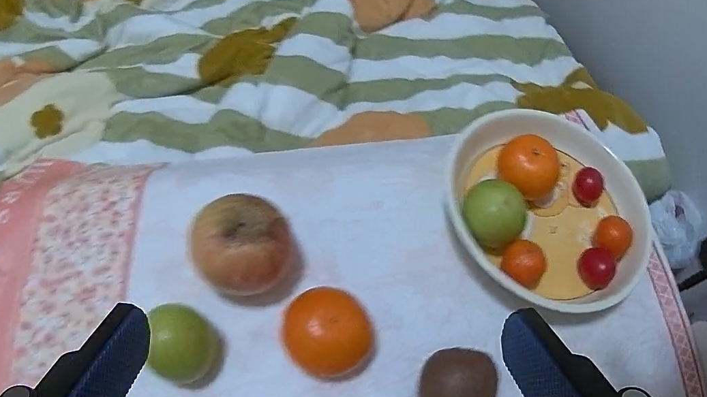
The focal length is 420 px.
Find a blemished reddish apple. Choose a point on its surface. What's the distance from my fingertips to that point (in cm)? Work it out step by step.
Where the fingertips would meet: at (327, 299), depth ≈ 13.1 cm
Blemished reddish apple: at (243, 244), depth ≈ 25.9 cm
Ahead = object depth - fingertip depth = 25.9 - 13.1 = 12.8 cm
Right of the fingertips ≈ -5.3 cm
Down from the fingertips ≈ 0.0 cm
Distance = √(ahead² + right² + down²) = √(12.8² + (-5.3)² + 0.0²) = 13.9 cm
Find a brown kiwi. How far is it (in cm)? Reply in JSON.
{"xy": [459, 394], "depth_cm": 22.3}
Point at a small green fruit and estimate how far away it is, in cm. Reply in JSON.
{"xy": [183, 343], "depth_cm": 23.6}
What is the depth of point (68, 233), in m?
0.327
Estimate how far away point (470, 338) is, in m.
0.280
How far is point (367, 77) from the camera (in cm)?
73.7
